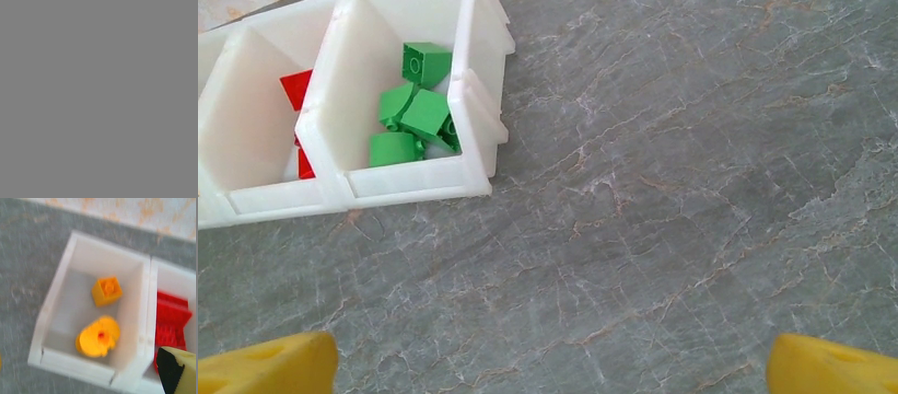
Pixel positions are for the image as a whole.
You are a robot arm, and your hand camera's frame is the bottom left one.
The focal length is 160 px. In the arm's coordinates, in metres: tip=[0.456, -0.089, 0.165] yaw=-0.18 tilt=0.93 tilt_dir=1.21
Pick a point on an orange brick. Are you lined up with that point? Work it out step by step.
Orange brick: at (107, 290)
Spot straight below the gripper: (57, 365)
Offset right in the picture ≈ 0.072 m
Offset up in the picture ≈ 0.107 m
Picture right, in the arm's axes = (cos(yaw), sin(yaw)) = (cos(-0.18), sin(-0.18)) = (0.984, -0.179)
Picture up, in the arm's axes = (-sin(yaw), cos(yaw)) = (0.179, 0.984)
Move = offset right × picture right + offset up × picture up = 0.072 × (0.984, -0.179) + 0.107 × (0.179, 0.984) = (0.090, 0.092) m
Target = tip + move = (0.456, -0.089) + (0.090, 0.092) = (0.546, 0.003) m
Length of the move = √(0.090² + 0.092²) = 0.129 m
Lined up (within 0.02 m)? 0.129 ≥ 0.02, so no
